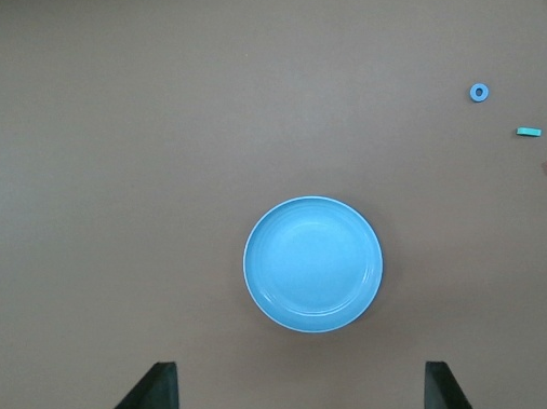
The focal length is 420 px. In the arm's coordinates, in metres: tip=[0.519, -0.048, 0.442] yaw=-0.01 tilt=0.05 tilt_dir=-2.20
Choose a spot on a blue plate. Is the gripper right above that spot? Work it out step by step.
Blue plate: pixel (311, 254)
Going straight down, the gripper lands at: (331, 216)
Error right in the image ≈ -0.029 m
Error up in the image ≈ -0.055 m
Image right, in the arm's axes = (cos(yaw), sin(yaw)) = (cos(-0.01), sin(-0.01)) = (1.000, -0.010)
Image up, in the arm's axes = (-sin(yaw), cos(yaw)) = (0.010, 1.000)
Move = error right * image right + error up * image up = -0.029 * (1.000, -0.010) + (-0.055) * (0.010, 1.000) = (-0.030, -0.055) m
New position = tip + move = (0.519, -0.048) + (-0.030, -0.055) = (0.489, -0.103) m
Length of the move = sqrt((-0.030)^2 + (-0.055)^2) = 0.063 m
Lined up (within 0.02 m)? 0.063 >= 0.02, so no
